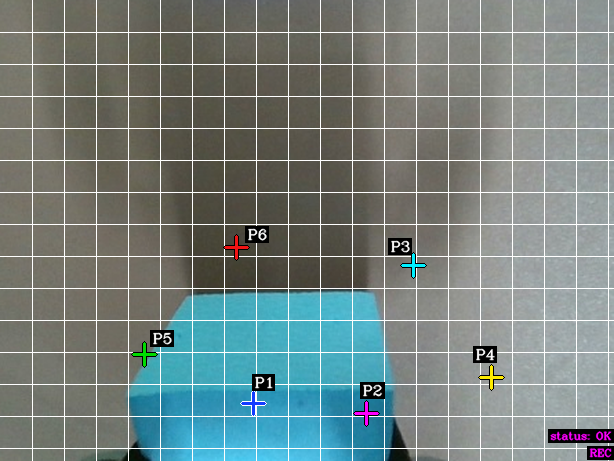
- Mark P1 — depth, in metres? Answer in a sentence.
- From the viewpoint of this photo, mark P1 is 0.114m away.
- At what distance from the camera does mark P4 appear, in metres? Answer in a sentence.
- Along the camera's viewing axis, mark P4 is 0.182m out.
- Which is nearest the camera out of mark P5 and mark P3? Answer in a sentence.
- Between mark P3 and mark P5, the nearer to the camera turns out to be mark P3.
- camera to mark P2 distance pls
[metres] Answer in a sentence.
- The distance from the camera to mark P2 is 0.114m.
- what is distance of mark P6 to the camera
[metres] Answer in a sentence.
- From the viewpoint of this photo, mark P6 is 0.190m away.
